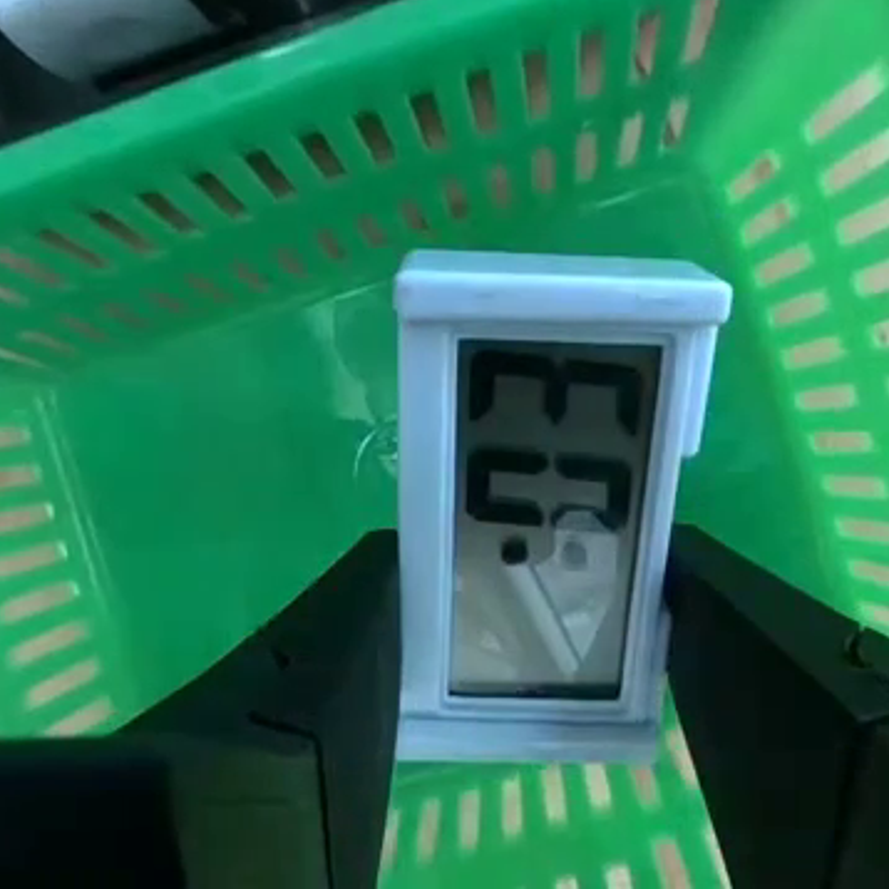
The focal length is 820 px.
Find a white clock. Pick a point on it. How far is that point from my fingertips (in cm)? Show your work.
Where the fingertips would meet: at (551, 575), depth ≈ 10.9 cm
White clock: at (557, 343), depth ≈ 8.5 cm
Forward = object depth − fingertip depth = 8.5 − 10.9 = -2.4 cm
Right of the fingertips ≈ -0.2 cm
Down from the fingertips ≈ -2.8 cm
Distance = √(forward² + right² + down²) = √((-2.4)² + (-0.2)² + (-2.8)²) = 3.7 cm
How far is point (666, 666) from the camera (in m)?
0.099
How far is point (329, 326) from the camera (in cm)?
13.9
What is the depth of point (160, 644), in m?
0.144
